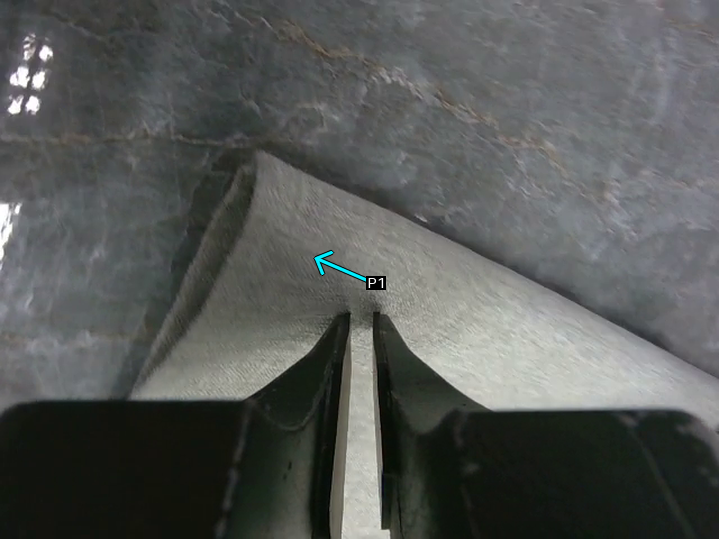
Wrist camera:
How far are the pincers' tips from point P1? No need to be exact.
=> 0.03 metres
